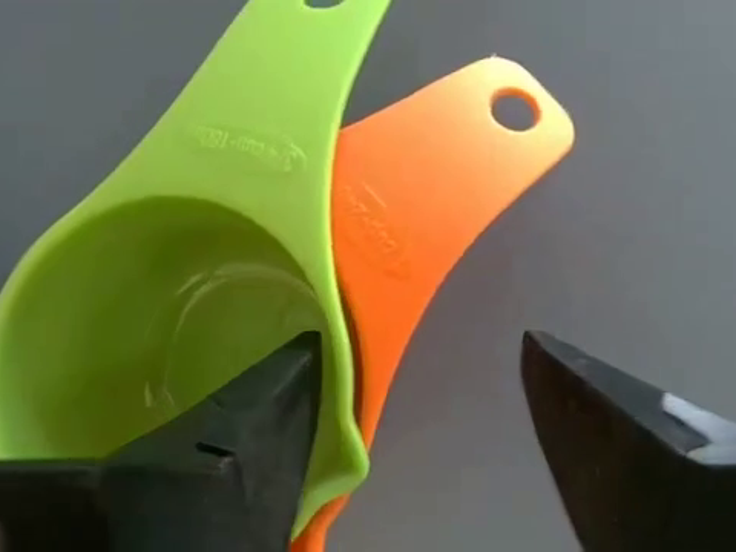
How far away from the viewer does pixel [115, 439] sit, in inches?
roughly 4.6 inches
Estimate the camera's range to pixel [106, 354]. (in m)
roughly 0.115 metres
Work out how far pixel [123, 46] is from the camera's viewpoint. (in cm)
roughly 17.4 centimetres
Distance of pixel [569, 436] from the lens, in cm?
roughly 8.6 centimetres
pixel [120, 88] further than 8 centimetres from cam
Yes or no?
yes
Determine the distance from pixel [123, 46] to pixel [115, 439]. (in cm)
roughly 13.2 centimetres
